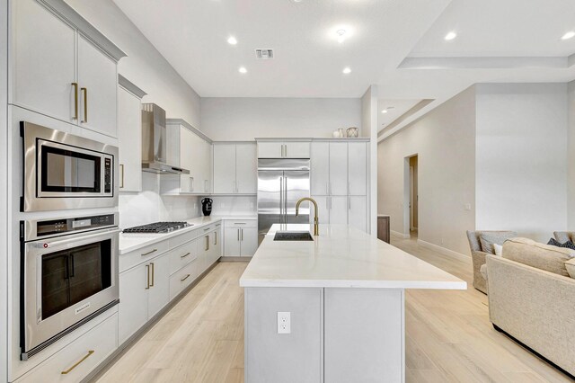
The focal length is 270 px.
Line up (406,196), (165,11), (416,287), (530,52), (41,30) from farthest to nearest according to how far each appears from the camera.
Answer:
(406,196) → (530,52) → (165,11) → (41,30) → (416,287)

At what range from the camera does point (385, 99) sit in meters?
5.31

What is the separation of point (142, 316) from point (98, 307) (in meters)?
0.67

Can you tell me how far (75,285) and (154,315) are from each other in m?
1.13

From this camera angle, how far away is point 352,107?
5328mm

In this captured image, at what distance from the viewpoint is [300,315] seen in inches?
52.8

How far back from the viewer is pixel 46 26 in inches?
56.1

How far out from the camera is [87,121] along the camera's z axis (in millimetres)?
1697

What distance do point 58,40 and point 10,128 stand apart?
610 mm

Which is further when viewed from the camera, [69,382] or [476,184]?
[476,184]

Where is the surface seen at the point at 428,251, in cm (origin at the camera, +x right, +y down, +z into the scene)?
(303, 129, 575)

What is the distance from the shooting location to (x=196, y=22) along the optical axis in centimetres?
296

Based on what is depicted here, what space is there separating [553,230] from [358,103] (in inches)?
156

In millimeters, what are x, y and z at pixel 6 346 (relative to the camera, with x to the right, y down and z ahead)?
(-1319, 728, 1252)

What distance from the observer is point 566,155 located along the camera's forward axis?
450 cm

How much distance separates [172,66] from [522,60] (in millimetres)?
5251

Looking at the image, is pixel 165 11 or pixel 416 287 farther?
pixel 165 11

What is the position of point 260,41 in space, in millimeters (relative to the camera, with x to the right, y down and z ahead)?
(-343, -1870, 3332)

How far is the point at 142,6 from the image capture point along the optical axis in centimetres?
275

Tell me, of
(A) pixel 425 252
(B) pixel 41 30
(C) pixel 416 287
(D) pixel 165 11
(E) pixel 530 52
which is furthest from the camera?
(A) pixel 425 252

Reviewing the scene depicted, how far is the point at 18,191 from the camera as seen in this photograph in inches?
50.6

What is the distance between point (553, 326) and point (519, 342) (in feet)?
1.62

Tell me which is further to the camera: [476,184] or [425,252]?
[425,252]
